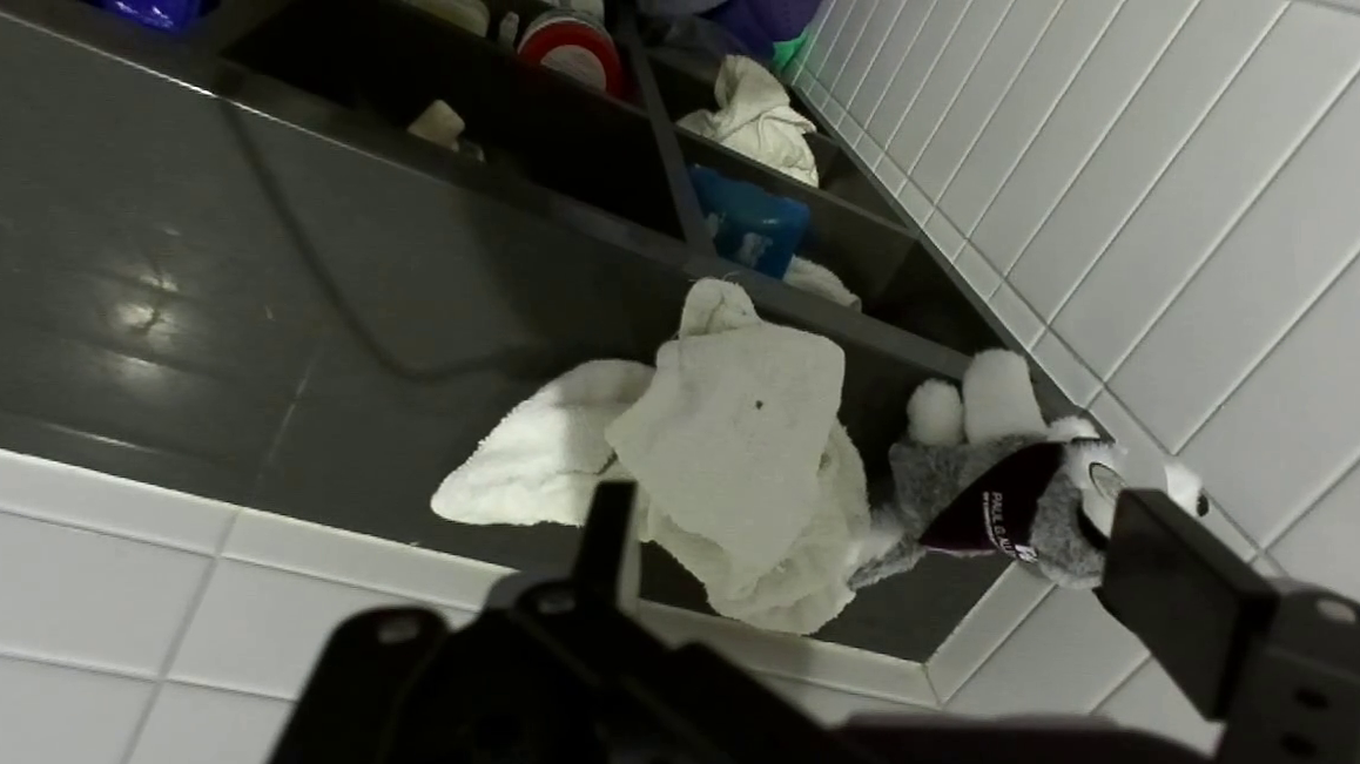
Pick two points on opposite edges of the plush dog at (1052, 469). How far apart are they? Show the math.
Real size ~ 14.2 cm
Opposite edges: (893, 469), (1187, 469)
Apparent size = 1187 - 893 = 294 px
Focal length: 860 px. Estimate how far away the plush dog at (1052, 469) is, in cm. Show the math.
Distance = focal length * real size / apparent size = 860 * 14.2 / 294 = 41.5 cm
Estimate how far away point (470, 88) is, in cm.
64.5
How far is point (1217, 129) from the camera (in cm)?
50.5
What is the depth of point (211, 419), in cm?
41.1
